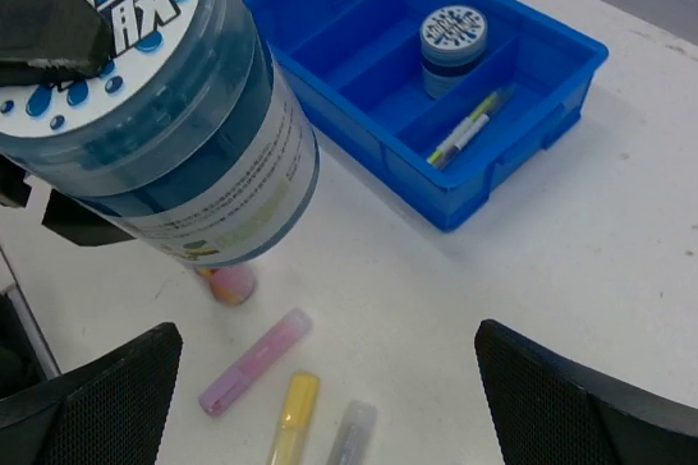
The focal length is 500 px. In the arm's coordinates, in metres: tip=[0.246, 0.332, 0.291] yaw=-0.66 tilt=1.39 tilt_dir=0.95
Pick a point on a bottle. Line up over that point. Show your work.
Bottle: pixel (187, 144)
Spot straight below the gripper: (402, 456)
Gap right in the image ≈ -0.017 m
Gap up in the image ≈ 0.016 m
Image right, in the arm's axes = (cos(yaw), sin(yaw)) = (cos(-0.66), sin(-0.66)) = (0.790, -0.613)
Image up, in the arm's axes = (-sin(yaw), cos(yaw)) = (0.613, 0.790)
Move = gap right × image right + gap up × image up = -0.017 × (0.790, -0.613) + 0.016 × (0.613, 0.790) = (-0.004, 0.023) m
Target = tip + move = (0.246, 0.332) + (-0.004, 0.023) = (0.242, 0.355) m
Length of the move = √((-0.004)² + 0.023²) = 0.023 m
Lined up before the move (within 0.02 m)? 0.023 ≥ 0.02, so no
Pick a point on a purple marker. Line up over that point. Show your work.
Purple marker: pixel (235, 381)
Spot straight below the gripper: (402, 456)
Gap right in the image ≈ -0.135 m
Gap up in the image ≈ 0.061 m
Image right, in the arm's axes = (cos(yaw), sin(yaw)) = (cos(-0.66), sin(-0.66)) = (0.790, -0.613)
Image up, in the arm's axes = (-sin(yaw), cos(yaw)) = (0.613, 0.790)
Move = gap right × image right + gap up × image up = -0.135 × (0.790, -0.613) + 0.061 × (0.613, 0.790) = (-0.069, 0.131) m
Target = tip + move = (0.246, 0.332) + (-0.069, 0.131) = (0.177, 0.463) m
Length of the move = √((-0.069)² + 0.131²) = 0.148 m
Lined up before the move (within 0.02 m)? 0.148 ≥ 0.02, so no
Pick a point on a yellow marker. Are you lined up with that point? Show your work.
Yellow marker: pixel (301, 400)
Spot straight below the gripper: (402, 456)
Gap right in the image ≈ -0.077 m
Gap up in the image ≈ 0.043 m
Image right, in the arm's axes = (cos(yaw), sin(yaw)) = (cos(-0.66), sin(-0.66)) = (0.790, -0.613)
Image up, in the arm's axes = (-sin(yaw), cos(yaw)) = (0.613, 0.790)
Move = gap right × image right + gap up × image up = -0.077 × (0.790, -0.613) + 0.043 × (0.613, 0.790) = (-0.034, 0.081) m
Target = tip + move = (0.246, 0.332) + (-0.034, 0.081) = (0.212, 0.413) m
Length of the move = √((-0.034)² + 0.081²) = 0.088 m
Lined up (within 0.02 m)? 0.088 ≥ 0.02, so no
